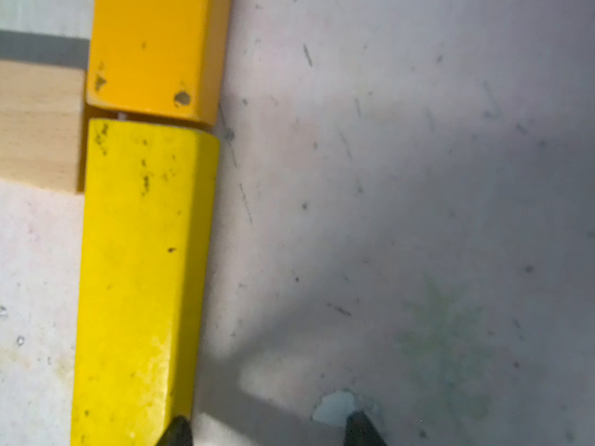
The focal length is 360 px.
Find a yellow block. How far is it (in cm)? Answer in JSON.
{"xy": [151, 165], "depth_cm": 8.8}
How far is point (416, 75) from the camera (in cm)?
8.6
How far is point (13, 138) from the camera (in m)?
0.097
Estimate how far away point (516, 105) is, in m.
0.082
